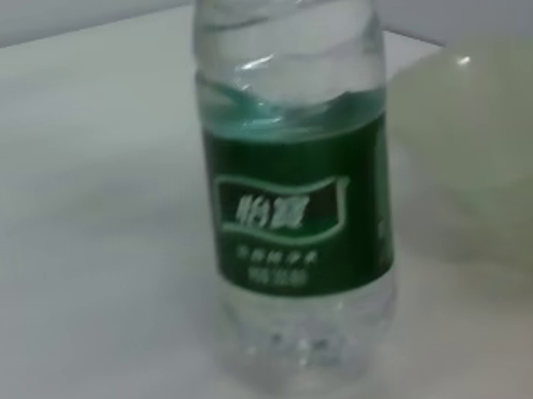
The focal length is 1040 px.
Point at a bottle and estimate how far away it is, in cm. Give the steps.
Pixel: (287, 33)
Endpoints: (199, 99), (384, 91)
Size in pixels = sqrt((384 - 199)^2 + (99 - 91)^2) = 185 px
Physical size ≈ 6.0 cm
Distance = focal length * physical size / size in pixels = 1040 * 6.0 / 185 = 33.7 cm
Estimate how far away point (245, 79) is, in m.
0.332
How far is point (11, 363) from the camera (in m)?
0.417
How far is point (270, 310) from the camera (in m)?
0.358
